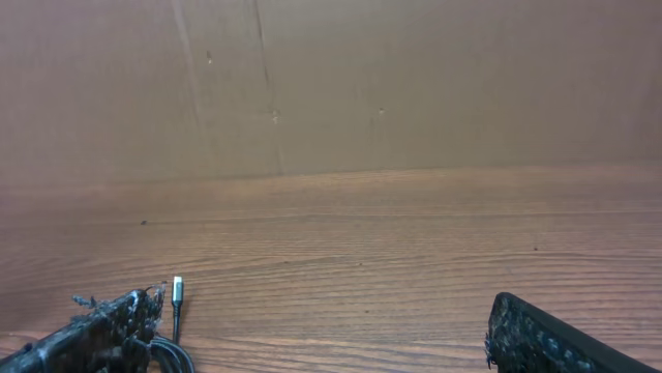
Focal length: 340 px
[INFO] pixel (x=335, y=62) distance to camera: 56.3 centimetres
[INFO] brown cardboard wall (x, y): (x=331, y=83)
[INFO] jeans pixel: Not visible
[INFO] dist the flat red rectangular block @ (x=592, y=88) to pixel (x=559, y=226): Not found
